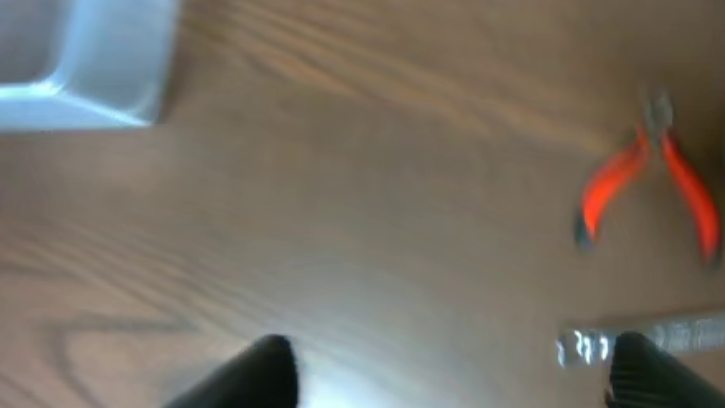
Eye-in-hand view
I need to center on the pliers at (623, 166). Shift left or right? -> right
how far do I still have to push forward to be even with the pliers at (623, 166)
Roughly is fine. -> 0.24 m
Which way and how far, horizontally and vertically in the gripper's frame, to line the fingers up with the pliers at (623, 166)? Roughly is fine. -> right: 0.11 m and down: 0.06 m
